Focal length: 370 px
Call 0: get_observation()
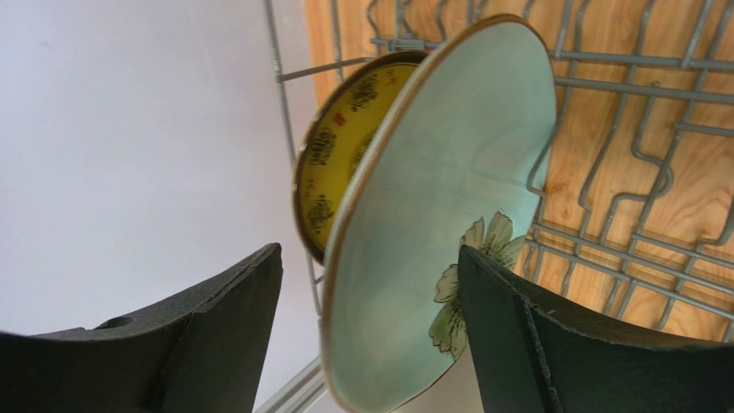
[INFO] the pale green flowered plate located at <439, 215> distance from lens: 184 millimeters.
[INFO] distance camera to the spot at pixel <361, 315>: 150 millimeters.
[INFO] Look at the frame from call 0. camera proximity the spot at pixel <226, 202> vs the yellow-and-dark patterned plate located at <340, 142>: The yellow-and-dark patterned plate located at <340, 142>.
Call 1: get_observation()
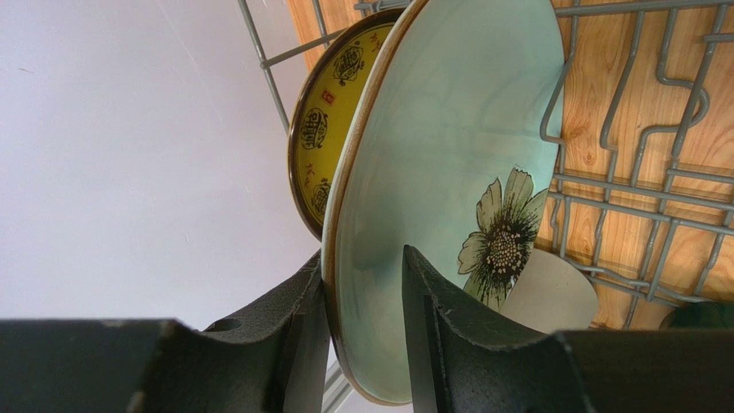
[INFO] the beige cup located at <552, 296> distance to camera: 264 millimeters.
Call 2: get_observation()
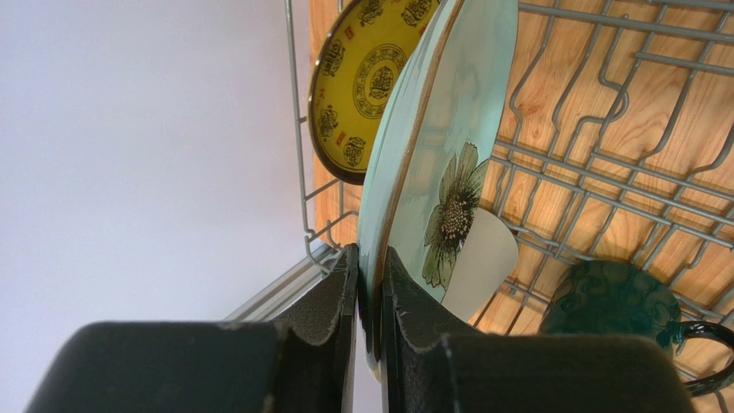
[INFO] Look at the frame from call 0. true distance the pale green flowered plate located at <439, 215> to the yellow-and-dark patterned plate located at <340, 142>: 78 millimeters.
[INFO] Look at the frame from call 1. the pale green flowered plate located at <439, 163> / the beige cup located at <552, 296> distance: 166 millimeters.
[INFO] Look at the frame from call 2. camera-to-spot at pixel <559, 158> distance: 292 millimeters.
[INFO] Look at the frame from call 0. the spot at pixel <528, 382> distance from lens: 85 millimeters.
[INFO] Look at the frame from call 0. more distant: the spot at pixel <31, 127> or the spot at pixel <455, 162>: The spot at pixel <31, 127>.
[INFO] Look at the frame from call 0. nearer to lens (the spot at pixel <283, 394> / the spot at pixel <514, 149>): The spot at pixel <514, 149>.
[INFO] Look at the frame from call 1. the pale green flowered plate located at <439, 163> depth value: 159 millimeters.
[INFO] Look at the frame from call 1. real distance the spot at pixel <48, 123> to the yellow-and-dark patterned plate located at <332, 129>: 180 millimeters.
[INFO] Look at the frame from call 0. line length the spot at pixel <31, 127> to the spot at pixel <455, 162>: 256 millimeters.
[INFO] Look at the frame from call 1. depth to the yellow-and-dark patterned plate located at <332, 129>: 211 millimeters.
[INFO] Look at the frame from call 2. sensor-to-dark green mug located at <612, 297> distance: 267 millimeters.
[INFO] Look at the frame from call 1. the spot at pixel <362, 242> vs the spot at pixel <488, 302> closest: The spot at pixel <362, 242>.
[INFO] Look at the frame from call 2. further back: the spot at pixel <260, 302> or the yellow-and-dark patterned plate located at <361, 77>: The spot at pixel <260, 302>.
